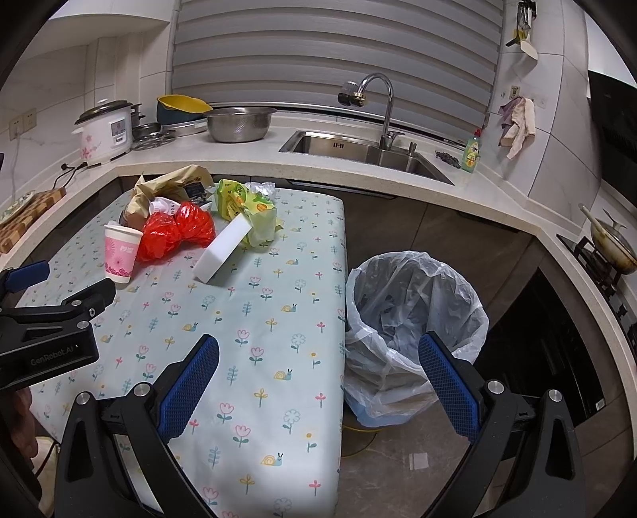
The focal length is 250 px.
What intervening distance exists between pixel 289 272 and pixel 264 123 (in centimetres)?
64.4

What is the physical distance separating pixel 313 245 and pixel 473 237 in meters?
0.59

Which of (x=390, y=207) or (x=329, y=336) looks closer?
(x=329, y=336)

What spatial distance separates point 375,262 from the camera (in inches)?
16.94

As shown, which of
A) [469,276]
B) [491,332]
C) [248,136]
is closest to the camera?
[248,136]

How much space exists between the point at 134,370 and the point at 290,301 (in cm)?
23.5

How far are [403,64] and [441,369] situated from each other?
4.165 ft

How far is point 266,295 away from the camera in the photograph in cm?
34.2

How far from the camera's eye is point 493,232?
68.9cm

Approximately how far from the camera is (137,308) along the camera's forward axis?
0.28m

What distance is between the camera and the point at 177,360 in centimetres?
24.4

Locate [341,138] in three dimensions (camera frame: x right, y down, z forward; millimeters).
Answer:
(96, -571, 986)

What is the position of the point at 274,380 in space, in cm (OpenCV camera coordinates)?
(-5.0, 12.3, 24.8)

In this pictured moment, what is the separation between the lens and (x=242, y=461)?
174 mm

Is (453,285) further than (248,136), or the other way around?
(248,136)

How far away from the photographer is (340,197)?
65.6 cm

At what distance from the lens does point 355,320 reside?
0.32 m
